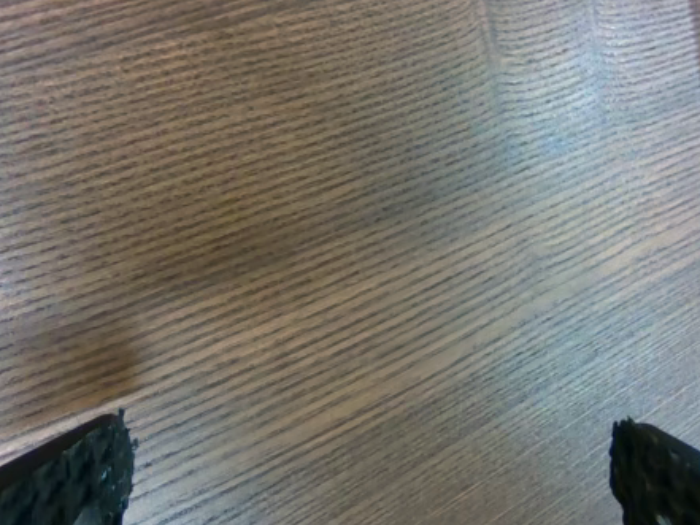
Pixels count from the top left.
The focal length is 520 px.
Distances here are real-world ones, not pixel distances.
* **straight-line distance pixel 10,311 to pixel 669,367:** 0.193 m.
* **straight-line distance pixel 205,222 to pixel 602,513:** 0.163 m.
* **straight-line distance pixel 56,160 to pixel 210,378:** 0.055 m.
